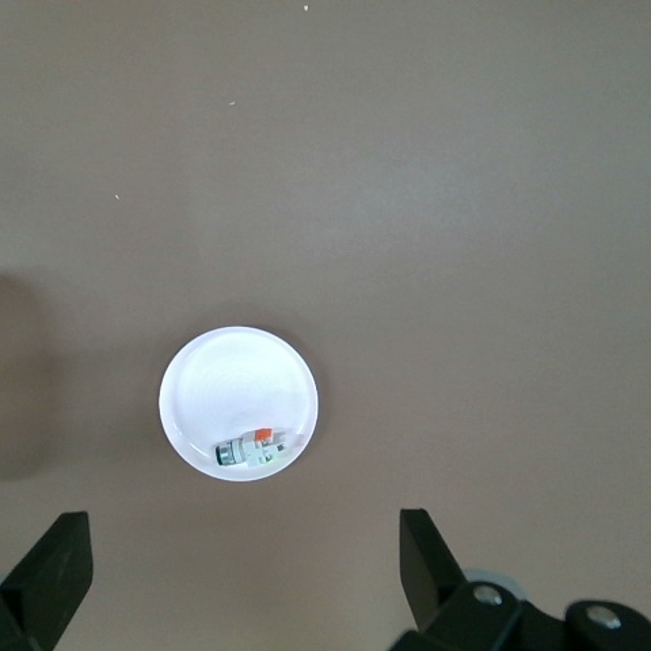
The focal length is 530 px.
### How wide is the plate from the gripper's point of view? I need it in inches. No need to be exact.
7

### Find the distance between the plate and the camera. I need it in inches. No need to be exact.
24

